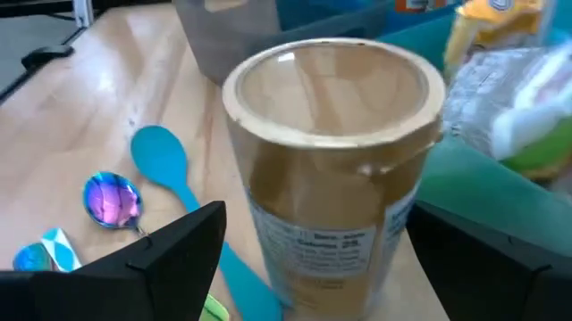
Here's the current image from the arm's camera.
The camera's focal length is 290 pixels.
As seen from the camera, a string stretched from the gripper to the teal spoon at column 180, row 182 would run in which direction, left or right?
Left.

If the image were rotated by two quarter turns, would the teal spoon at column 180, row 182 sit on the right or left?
Right.

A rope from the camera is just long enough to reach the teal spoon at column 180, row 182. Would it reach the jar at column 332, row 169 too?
Yes.

